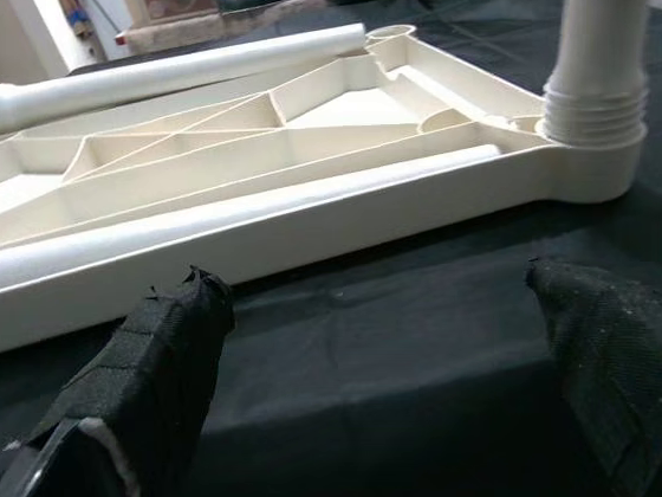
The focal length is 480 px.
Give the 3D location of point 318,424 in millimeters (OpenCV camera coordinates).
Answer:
(-4, 63, 173)

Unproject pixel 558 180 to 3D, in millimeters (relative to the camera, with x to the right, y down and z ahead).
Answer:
(118, -35, 242)

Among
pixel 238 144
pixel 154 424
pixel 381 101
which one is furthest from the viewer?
pixel 381 101

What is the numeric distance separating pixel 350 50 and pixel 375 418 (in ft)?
1.165

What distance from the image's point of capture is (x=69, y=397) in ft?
0.212

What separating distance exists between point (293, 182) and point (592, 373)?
0.196 metres

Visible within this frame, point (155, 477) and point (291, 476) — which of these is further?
point (291, 476)

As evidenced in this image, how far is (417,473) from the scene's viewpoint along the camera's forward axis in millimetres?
164

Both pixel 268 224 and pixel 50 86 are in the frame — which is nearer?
pixel 268 224

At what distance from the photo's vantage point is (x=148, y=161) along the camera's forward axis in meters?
0.324

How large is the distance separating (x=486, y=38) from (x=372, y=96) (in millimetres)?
216

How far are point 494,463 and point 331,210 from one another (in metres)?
0.123

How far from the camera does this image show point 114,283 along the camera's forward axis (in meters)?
0.218

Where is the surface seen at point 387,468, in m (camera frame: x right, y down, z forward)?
(0.020, 0.076, 0.166)

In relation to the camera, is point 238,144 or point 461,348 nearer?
point 461,348

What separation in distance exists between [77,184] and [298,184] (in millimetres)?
135

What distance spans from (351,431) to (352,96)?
327 mm

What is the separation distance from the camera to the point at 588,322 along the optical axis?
0.080 m

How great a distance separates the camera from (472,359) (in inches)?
7.15

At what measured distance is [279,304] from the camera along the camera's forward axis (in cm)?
22.6

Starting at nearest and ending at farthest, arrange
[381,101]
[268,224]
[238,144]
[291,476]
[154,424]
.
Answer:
[154,424] → [291,476] → [268,224] → [238,144] → [381,101]

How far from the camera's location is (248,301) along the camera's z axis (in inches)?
9.14

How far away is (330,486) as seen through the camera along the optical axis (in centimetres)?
16.6
